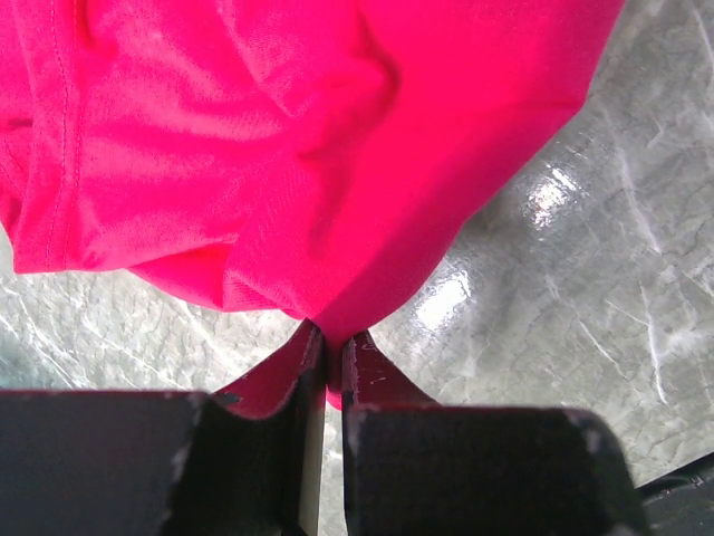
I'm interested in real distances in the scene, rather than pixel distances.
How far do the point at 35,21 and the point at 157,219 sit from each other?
0.302 feet

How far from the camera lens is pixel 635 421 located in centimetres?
18.0

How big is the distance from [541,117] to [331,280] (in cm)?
8.3

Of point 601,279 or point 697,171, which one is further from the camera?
point 601,279

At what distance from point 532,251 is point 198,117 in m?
0.137

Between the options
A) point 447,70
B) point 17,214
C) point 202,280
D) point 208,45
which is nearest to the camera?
point 447,70

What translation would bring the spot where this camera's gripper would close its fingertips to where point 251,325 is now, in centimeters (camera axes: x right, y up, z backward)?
(-4.6, -1.0, -7.1)

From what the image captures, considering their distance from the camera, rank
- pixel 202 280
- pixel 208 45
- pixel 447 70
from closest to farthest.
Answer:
pixel 447 70 < pixel 208 45 < pixel 202 280

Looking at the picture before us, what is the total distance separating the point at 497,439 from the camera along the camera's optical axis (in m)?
0.032

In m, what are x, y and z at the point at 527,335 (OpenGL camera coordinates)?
(0.070, -0.027, -0.179)

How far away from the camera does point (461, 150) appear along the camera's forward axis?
13.8 centimetres

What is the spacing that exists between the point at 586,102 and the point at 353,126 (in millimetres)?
76

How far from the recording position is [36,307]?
26.6 cm

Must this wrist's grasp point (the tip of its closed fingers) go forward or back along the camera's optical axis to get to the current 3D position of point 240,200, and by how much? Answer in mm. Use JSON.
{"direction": "forward", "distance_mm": 19}

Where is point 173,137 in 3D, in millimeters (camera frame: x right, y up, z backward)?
(-72, 53, -173)

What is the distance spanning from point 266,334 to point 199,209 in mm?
74

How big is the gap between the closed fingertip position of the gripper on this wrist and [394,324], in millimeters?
52

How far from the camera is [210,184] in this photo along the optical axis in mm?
172

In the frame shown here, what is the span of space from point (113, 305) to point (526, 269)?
8.55 inches

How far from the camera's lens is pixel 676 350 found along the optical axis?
0.163 metres

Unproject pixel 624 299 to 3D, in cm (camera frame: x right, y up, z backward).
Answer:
(10.0, -1.1, -16.1)

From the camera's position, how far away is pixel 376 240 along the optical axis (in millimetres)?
143

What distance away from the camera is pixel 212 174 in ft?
0.561

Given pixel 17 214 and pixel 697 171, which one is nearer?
pixel 697 171

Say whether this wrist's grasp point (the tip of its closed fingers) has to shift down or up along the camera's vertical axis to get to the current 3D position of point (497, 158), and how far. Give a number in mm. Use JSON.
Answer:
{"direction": "up", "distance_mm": 53}

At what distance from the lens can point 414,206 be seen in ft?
0.466

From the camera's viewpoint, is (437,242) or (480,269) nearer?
(437,242)
